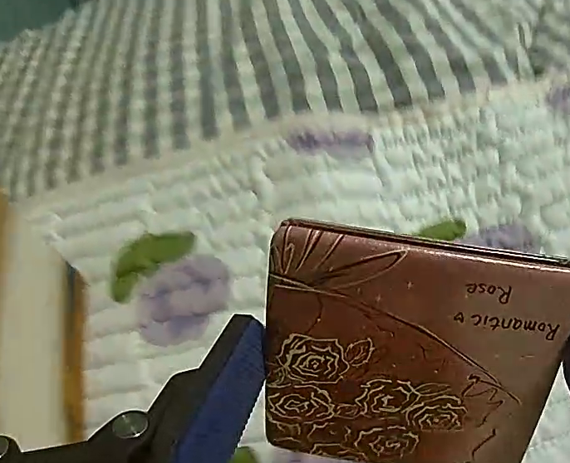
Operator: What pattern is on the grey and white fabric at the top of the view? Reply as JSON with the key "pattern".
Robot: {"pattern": "stripes"}
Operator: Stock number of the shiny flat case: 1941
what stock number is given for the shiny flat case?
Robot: The stock number given for the case is 1941.
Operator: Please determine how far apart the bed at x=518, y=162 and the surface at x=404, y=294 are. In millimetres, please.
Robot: 163
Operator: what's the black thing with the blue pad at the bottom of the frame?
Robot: a gripper jaw
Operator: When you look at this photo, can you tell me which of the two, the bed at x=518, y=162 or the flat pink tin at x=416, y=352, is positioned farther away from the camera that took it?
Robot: bed
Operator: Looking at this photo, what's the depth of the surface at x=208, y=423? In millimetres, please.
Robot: 89
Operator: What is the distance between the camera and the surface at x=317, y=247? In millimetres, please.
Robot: 108
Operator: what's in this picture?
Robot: A gripper is at a flat, shiny reddish-pink case with a floral design, above a white quilted cover with purple and green patches and a striped fabric behind it.
